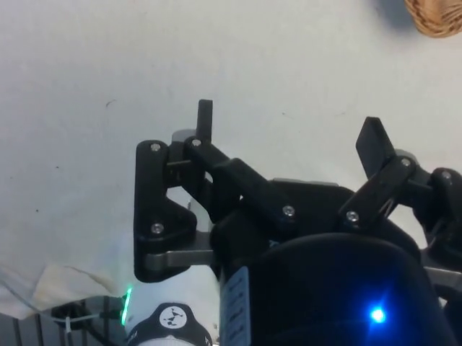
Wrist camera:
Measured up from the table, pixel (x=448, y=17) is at 2.0 in.
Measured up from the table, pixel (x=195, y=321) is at 4.3 in.
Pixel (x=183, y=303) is 3.3 in above the table.
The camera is 21.3 in above the table.
